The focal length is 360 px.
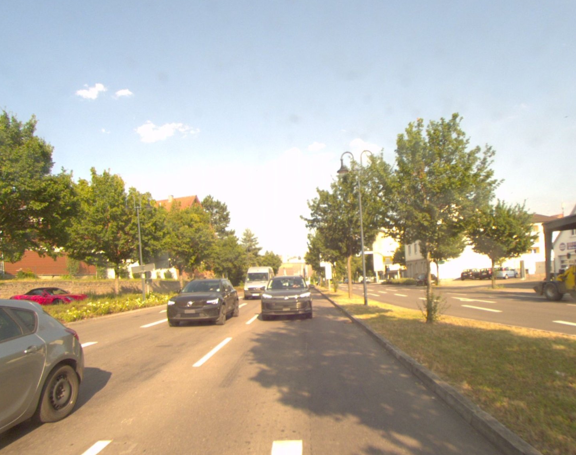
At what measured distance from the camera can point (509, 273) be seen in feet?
134

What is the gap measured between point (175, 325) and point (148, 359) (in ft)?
14.5

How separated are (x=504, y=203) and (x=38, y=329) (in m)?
30.5

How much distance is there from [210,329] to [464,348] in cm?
815

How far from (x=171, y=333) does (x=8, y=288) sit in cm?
2211

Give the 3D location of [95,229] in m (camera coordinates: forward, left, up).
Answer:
(22.12, 11.34, -0.23)

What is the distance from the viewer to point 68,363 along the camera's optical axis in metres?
4.21

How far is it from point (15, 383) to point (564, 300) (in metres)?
18.8

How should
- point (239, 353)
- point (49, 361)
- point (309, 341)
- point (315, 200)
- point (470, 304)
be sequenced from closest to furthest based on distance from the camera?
point (49, 361), point (239, 353), point (309, 341), point (470, 304), point (315, 200)

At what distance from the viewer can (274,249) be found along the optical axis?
230 ft

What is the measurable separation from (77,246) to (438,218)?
2134 cm

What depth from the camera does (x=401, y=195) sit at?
332 inches

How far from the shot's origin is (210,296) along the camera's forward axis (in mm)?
12377

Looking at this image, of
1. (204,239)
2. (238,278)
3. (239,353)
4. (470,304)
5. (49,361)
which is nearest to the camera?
(49,361)

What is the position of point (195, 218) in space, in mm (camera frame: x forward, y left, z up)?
(32990, 8124, 667)

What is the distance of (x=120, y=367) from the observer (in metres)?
6.98

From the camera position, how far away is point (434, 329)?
9236 millimetres

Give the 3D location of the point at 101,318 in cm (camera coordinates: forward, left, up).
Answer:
(1596, 825, -406)

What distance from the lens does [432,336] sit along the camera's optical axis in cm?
803

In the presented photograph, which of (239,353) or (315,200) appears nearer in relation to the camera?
(239,353)

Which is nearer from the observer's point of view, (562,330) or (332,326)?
(562,330)

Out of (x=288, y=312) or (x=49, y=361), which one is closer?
(x=49, y=361)

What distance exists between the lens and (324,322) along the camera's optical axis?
12647mm
